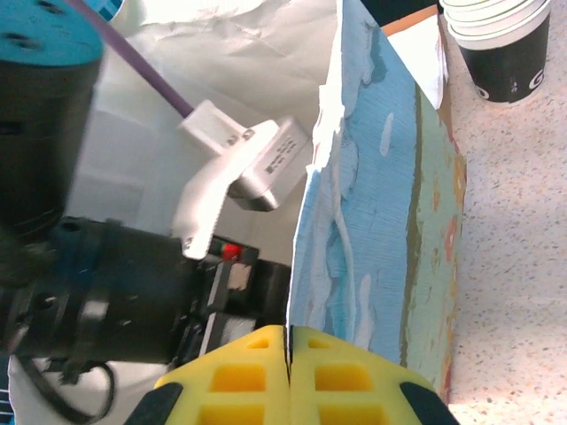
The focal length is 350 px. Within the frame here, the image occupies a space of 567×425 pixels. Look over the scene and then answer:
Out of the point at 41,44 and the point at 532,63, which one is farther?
the point at 532,63

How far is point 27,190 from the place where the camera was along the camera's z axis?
0.09 meters

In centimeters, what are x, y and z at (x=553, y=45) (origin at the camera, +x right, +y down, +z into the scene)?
(31.4, -20.0, 40.2)

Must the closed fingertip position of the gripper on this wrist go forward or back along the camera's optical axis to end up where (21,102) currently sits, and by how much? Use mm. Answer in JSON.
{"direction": "back", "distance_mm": 20}

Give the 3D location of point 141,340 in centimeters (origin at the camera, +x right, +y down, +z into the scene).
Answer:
(-5.5, 4.8, 13.3)

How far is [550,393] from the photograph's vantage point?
255 mm

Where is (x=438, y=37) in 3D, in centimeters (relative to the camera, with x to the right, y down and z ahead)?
(20.6, -23.8, 45.8)

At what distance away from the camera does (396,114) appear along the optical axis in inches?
5.85

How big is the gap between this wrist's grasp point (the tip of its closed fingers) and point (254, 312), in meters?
0.05

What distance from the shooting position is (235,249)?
0.15m

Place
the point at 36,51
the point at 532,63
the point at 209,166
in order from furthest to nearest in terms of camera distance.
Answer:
the point at 532,63
the point at 209,166
the point at 36,51

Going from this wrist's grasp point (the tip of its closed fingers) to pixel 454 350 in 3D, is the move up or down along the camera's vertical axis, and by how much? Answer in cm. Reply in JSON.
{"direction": "down", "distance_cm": 8.4}

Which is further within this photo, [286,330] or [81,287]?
[81,287]

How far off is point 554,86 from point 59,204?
18.69 inches

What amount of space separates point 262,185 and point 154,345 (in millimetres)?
79

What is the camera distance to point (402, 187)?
6.17 inches

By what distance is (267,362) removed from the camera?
0.234ft

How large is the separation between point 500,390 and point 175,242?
0.918ft

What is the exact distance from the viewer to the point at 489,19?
1.011 ft

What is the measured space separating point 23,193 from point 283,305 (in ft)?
0.33

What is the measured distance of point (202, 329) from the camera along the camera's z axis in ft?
0.43

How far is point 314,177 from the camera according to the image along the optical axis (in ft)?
0.31

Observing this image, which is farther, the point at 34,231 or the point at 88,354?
the point at 88,354

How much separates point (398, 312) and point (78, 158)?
142 mm

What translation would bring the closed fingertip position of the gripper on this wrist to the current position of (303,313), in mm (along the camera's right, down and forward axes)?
(4, -7, 5)

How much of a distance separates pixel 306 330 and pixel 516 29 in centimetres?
36.3

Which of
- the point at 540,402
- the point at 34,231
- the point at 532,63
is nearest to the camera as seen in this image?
the point at 34,231
